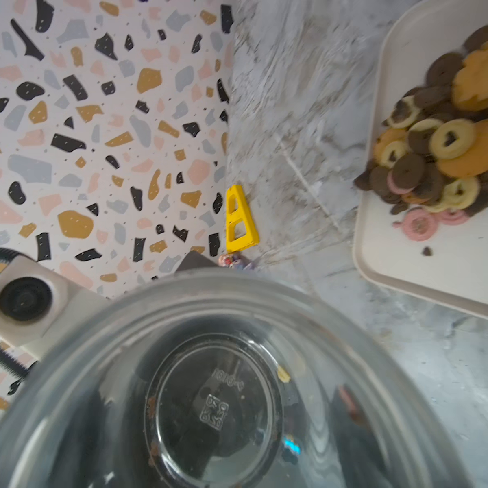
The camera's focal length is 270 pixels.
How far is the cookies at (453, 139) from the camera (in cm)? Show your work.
Actual span ≈ 3.0 cm
Endpoints: (441, 125), (465, 152)
Apparent span = √((465 − 441)² + (152 − 125)²) = 36 px
Depth = focal length × actual span ÷ apparent span = 270 × 3.0 ÷ 36 = 22.5 cm
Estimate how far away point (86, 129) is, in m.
0.543
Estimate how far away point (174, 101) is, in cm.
61.6
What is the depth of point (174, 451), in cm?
7.6
